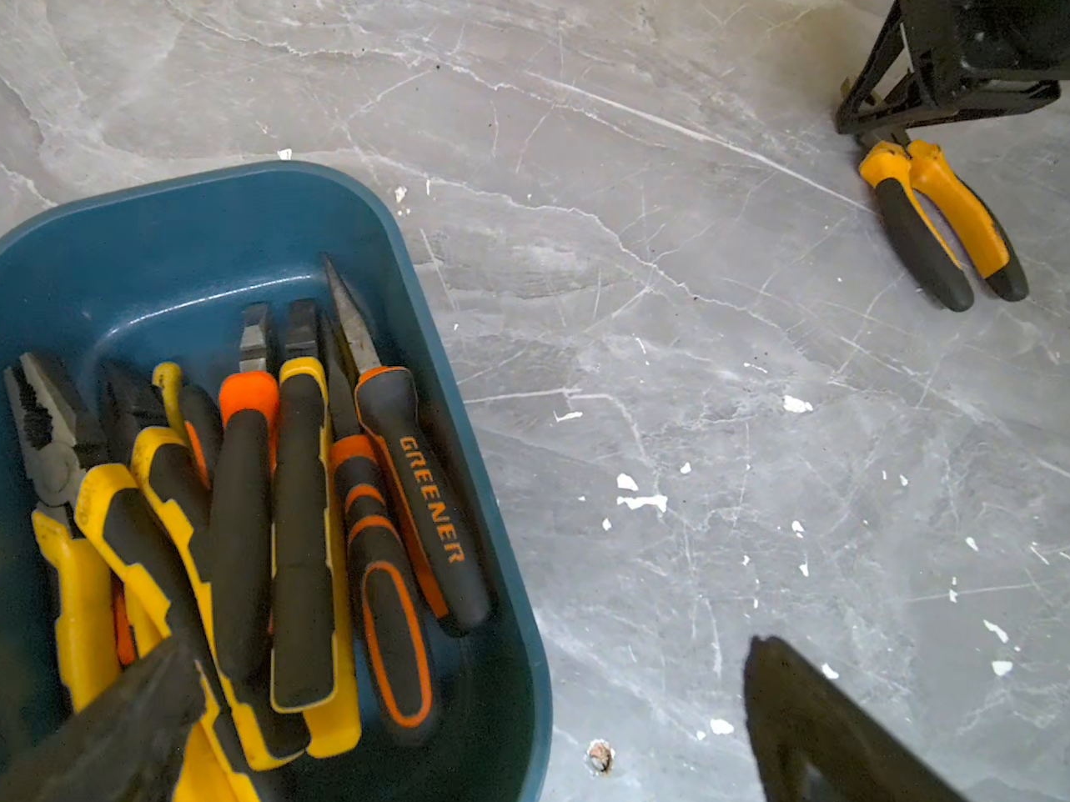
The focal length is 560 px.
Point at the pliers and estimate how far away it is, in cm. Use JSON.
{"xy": [901, 167], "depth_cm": 33.1}
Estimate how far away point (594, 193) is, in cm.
32.6
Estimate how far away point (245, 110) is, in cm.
32.9
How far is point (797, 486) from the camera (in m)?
0.27
